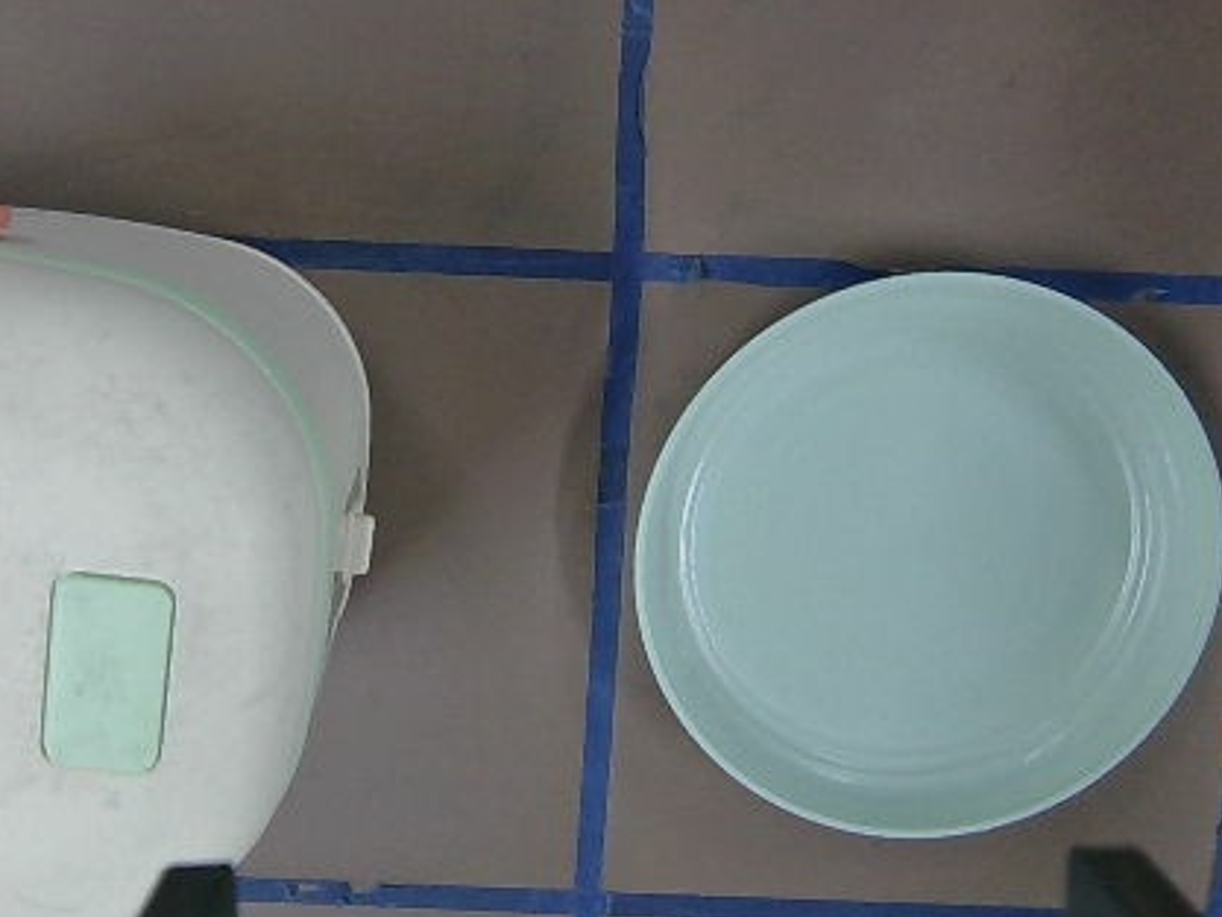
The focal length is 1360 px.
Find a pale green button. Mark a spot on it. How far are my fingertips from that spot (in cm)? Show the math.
Where the fingertips would meet: pixel (642, 883), depth ≈ 16.0 cm
Pale green button: pixel (109, 625), depth ≈ 29.7 cm
Forward = object depth − fingertip depth = 29.7 − 16.0 = 13.7 cm
Right of the fingertips ≈ -10.6 cm
Down from the fingertips ≈ -0.7 cm
Distance = √(forward² + right² + down²) = √(13.7² + (-10.6)² + (-0.7)²) = 17.3 cm
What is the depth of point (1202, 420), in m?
0.482
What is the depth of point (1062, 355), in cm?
46.3
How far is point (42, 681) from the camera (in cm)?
29.9
